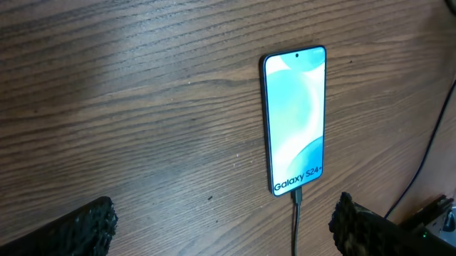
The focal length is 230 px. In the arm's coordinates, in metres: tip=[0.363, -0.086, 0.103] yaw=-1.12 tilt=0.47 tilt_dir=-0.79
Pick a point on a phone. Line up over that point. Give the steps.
Phone: at (295, 121)
Spot straight below the gripper: (168, 131)
Error right in the picture ≈ 0.128 m
Error up in the picture ≈ -0.006 m, after correcting for the viewing angle (in raw pixels, the point is above the landing spot)
Picture right, in the arm's axes = (cos(yaw), sin(yaw)) = (cos(-1.12), sin(-1.12)) = (0.436, -0.900)
Picture up, in the arm's axes = (-sin(yaw), cos(yaw)) = (0.900, 0.436)
Move = error right · picture right + error up · picture up = 0.128 · (0.436, -0.900) + (-0.006) · (0.900, 0.436) = (0.050, -0.118) m
Goal = tip + move = (0.363, -0.086) + (0.050, -0.118) = (0.413, -0.204) m
Length of the move = √(0.050² + (-0.118)²) = 0.128 m
Lined up before moving (within 0.02 m)? 0.128 ≥ 0.02, so no
